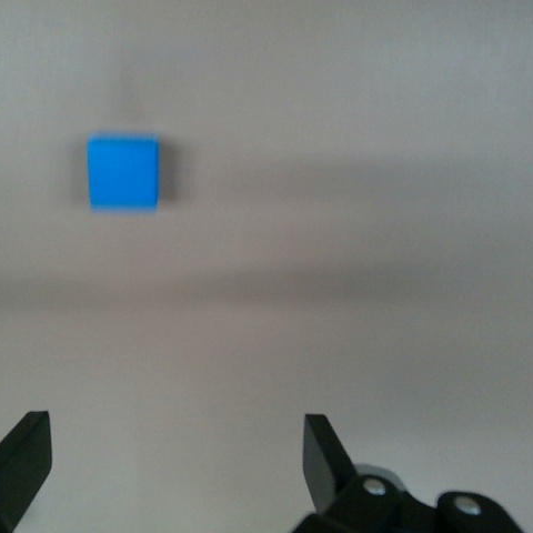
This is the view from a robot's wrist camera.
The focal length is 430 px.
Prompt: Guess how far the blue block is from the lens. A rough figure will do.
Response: 30 centimeters

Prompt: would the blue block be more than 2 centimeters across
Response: yes

